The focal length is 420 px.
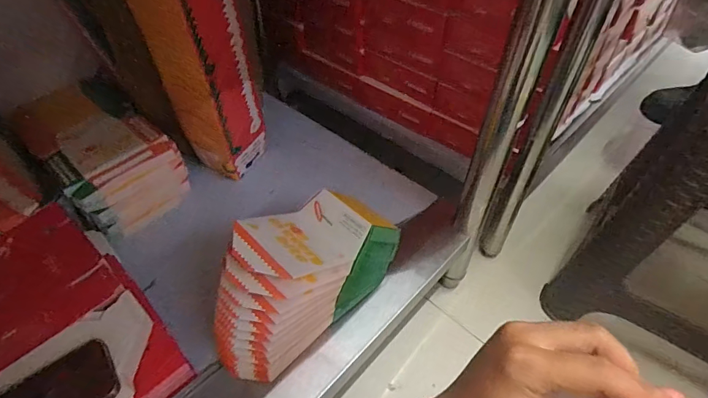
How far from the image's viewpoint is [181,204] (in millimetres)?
691

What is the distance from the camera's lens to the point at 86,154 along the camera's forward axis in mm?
616

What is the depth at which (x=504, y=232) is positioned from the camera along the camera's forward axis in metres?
0.80

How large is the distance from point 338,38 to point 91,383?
700mm

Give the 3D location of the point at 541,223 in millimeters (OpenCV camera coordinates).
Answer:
(392, 51, 905)

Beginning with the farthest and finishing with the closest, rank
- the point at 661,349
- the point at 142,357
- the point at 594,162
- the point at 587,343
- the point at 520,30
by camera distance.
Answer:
1. the point at 594,162
2. the point at 661,349
3. the point at 142,357
4. the point at 520,30
5. the point at 587,343

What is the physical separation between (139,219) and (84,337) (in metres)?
0.22

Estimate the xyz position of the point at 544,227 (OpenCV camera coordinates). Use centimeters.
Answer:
(39.4, 5.8, 89.9)

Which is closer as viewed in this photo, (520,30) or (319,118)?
(520,30)

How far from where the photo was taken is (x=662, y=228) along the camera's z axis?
1.848ft

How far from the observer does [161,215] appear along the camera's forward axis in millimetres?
674

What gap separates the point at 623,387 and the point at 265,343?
1.106 ft

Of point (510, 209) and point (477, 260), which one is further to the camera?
point (477, 260)

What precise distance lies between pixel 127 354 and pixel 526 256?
28.48 inches

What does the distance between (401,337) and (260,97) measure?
489mm

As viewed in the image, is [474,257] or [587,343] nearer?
[587,343]

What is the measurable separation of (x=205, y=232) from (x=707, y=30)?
2.420ft

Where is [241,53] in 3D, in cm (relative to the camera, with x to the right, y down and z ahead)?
(-16.7, -21.7, 60.7)

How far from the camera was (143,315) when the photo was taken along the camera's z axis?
527 mm

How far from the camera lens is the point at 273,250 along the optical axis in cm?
44.3

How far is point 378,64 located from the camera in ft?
2.70

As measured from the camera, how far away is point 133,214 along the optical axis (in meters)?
0.65

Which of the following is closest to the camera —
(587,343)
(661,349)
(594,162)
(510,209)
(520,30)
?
(587,343)
